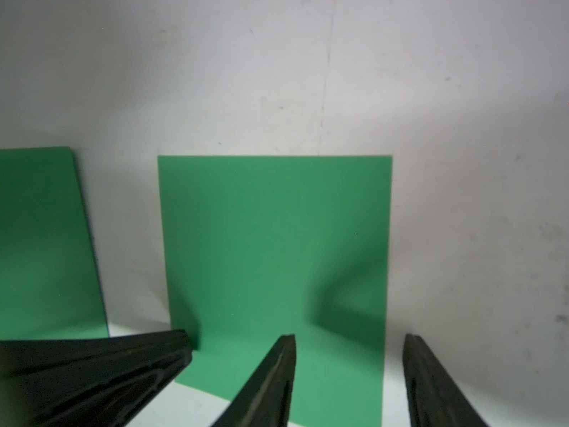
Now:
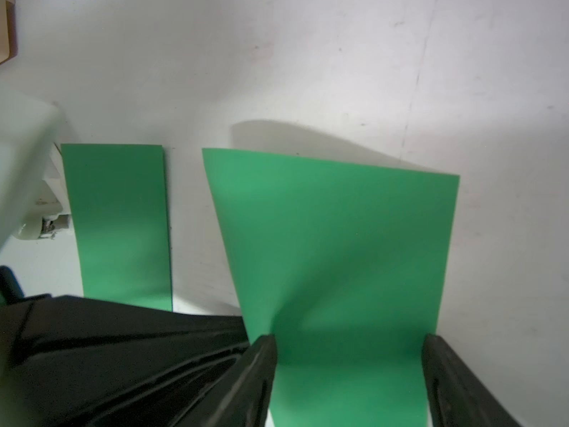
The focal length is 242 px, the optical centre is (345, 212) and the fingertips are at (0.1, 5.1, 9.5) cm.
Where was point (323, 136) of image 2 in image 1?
[243, 122]
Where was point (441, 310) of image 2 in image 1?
[388, 293]
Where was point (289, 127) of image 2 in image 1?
[207, 115]
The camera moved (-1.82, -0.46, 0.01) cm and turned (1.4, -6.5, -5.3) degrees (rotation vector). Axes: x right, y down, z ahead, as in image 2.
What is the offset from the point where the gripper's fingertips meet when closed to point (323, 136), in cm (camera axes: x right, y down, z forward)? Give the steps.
Same point in image 1: (243, 122)
Lens distortion: small
With the camera's turn undone = (243, 122) rotated by (-1.4, 6.5, 5.3) degrees = (283, 125)
Parallax in x = 283 − 323 = -40 px
Pixels from centre = 283 − 345 = -62 px
Depth = (focal length × move right − pixels from centre × move ahead) ÷ parallax = (242 × (-1.82) − (-62) × 0.01) ÷ (-40) = (-440.44 − (-0.62)) ÷ (-40) = -439.82 ÷ (-40) = 11.0 cm
Right of the camera ≈ -1.0 cm
Down from the camera ≈ -3.2 cm
From the fingertips = (right, down, depth) − fingertips = (-1.0, -3.2, 11.0) − (0.1, 5.1, 9.5) = (-1.1, -8.3, 1.5) cm
Would closing now pinch that exact spot? no
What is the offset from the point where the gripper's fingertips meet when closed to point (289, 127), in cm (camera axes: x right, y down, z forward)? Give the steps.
Same point in image 1: (207, 115)
Lens distortion: small
With the camera's turn undone = (207, 115) rotated by (-1.4, 6.5, 5.3) degrees = (251, 116)
Parallax in x = 251 − 289 = -38 px
Pixels from centre = 251 − 345 = -94 px
Depth = (focal length × move right − pixels from centre × move ahead) ÷ parallax = (242 × (-1.82) − (-94) × 0.01) ÷ (-38) = (-440.44 − (-0.94)) ÷ (-38) = -439.5 ÷ (-38) = 11.6 cm
Right of the camera ≈ -2.7 cm
Down from the camera ≈ -3.8 cm
From the fingertips = (right, down, depth) − fingertips = (-2.7, -3.8, 11.6) − (0.1, 5.1, 9.5) = (-2.8, -8.9, 2.1) cm
Would closing now pinch that exact spot? no
